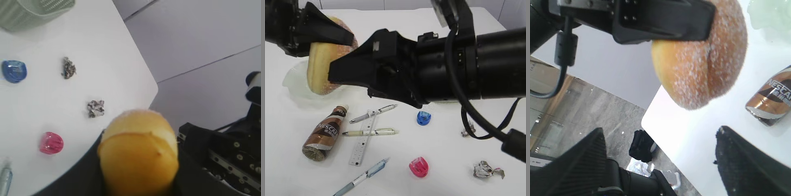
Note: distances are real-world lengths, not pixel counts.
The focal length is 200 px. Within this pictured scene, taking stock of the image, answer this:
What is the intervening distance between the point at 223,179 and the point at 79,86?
37.3 cm

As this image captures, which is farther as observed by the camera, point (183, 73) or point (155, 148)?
point (183, 73)

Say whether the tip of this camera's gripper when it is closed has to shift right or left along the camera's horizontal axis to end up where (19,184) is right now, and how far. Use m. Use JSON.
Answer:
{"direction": "left", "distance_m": 0.179}

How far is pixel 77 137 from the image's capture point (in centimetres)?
43.5

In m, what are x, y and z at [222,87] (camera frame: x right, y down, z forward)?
(0.445, -0.017, 0.987)

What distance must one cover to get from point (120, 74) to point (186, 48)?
463mm

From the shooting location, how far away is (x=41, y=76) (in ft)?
1.35

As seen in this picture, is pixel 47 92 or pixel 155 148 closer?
pixel 155 148

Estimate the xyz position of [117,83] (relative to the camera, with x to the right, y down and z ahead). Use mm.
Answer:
(-39, -23, 608)

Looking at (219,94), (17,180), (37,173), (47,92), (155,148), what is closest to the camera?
(155,148)

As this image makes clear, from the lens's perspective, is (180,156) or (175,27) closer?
(180,156)

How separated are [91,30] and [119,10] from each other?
1.520ft

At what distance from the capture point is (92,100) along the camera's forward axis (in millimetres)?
504

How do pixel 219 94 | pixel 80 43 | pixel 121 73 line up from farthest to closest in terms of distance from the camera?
pixel 219 94 → pixel 121 73 → pixel 80 43

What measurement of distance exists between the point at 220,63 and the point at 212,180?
96.0 cm

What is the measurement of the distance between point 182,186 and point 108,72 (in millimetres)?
535

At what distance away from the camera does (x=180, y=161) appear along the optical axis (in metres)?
0.08

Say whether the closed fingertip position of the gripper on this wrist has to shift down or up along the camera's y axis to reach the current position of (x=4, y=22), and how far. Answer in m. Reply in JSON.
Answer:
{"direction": "up", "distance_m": 0.155}

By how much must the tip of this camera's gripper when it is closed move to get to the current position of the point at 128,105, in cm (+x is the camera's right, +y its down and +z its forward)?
(-1.1, 1.3, 49.6)

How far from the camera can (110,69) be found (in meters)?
0.60

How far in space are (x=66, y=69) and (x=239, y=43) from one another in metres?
0.75

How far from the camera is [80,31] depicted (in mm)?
544

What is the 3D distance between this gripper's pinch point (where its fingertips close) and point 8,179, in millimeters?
280

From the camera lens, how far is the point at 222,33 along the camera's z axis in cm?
86.7

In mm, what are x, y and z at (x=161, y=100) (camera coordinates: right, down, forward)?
(176, 56, 1168)

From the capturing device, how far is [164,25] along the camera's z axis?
94.2 cm

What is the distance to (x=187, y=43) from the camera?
3.104ft
